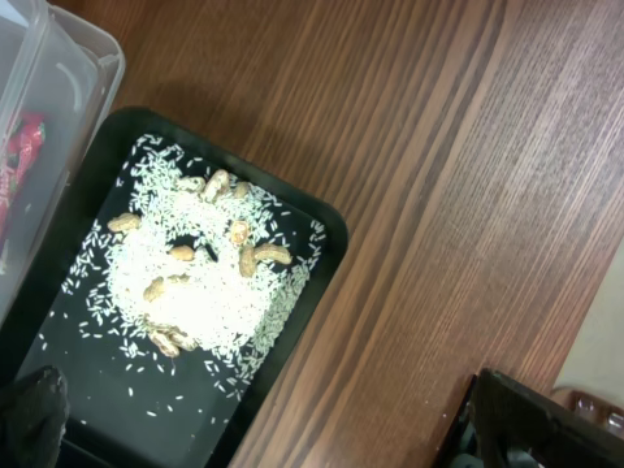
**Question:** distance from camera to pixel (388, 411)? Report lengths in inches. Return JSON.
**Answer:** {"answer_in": 13.2}

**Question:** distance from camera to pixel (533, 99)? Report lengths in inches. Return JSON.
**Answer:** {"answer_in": 13.3}

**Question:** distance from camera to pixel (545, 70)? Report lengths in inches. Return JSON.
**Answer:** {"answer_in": 13.3}

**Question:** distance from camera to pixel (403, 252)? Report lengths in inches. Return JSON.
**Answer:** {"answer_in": 13.0}

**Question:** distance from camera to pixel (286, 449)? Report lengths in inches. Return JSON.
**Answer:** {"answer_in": 12.9}

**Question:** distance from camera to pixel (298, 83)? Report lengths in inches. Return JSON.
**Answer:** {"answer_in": 12.6}

